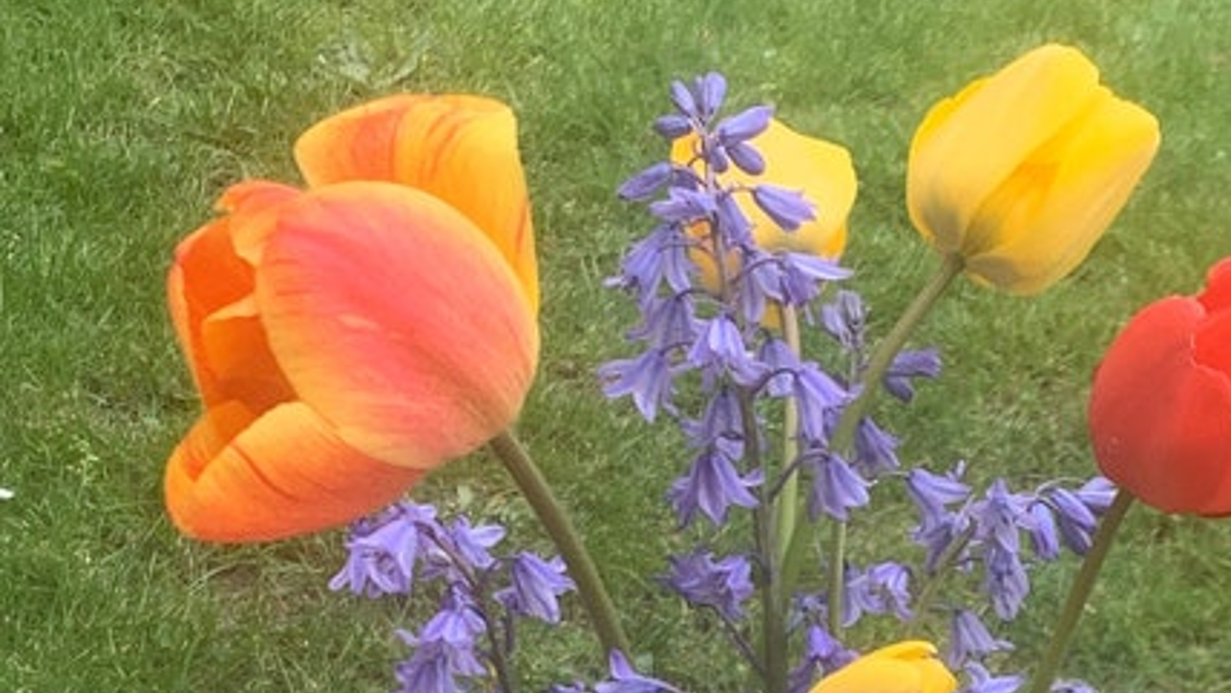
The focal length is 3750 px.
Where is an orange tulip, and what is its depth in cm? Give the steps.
Location: (355, 320)
Endpoints: (211, 539), (493, 102)
Size in the image = sqrt((493 - 211)**2 + (539 - 102)**2) = 520 px
Actual size ~ 12.7 cm
Distance = focal length * actual size / size in the image = 3750 * 12.7 / 520 = 91.6 cm
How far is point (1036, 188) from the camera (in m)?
1.005
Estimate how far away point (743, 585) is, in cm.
101.4
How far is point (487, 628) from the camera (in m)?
1.042
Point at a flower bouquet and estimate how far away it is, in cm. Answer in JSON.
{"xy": [824, 634], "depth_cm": 102.0}
